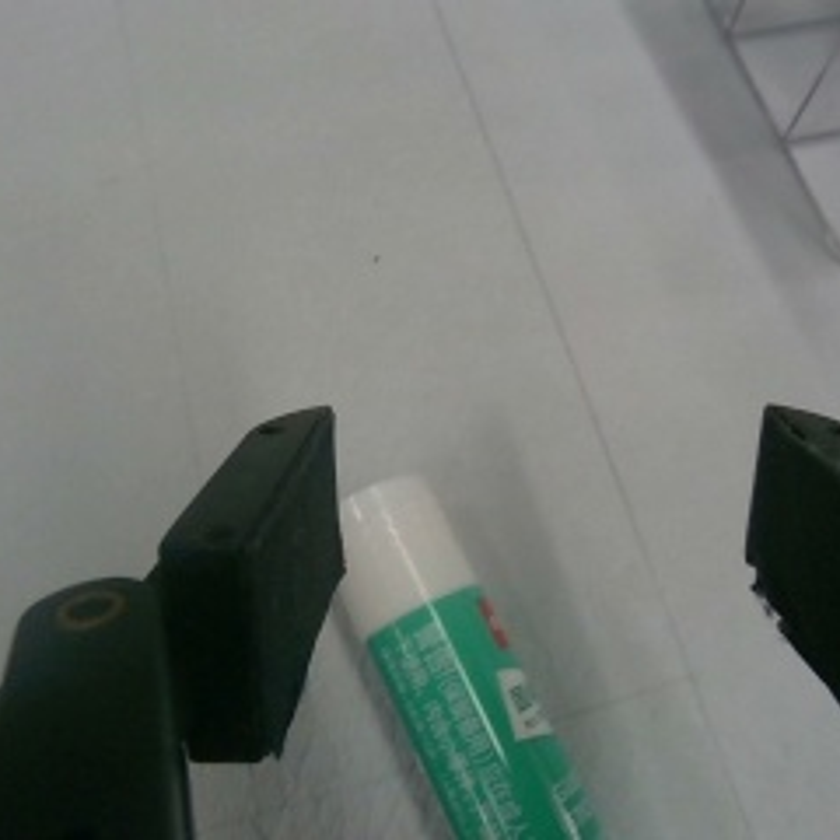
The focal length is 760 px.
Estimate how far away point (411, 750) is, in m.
0.15
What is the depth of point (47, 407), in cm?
17.9
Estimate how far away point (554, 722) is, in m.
0.16
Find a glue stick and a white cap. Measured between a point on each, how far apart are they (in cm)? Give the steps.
Glue stick: pixel (481, 736), depth ≈ 13.3 cm
White cap: pixel (404, 554), depth ≈ 14.4 cm
Gap in the image plane ≈ 3.3 cm
Depth gap = 14.4 - 13.3 = 1.1 cm
Straight-line distance = √(gap in the image plane² + depth gap²) = √(3.3² + 1.1²) = 3.5 cm
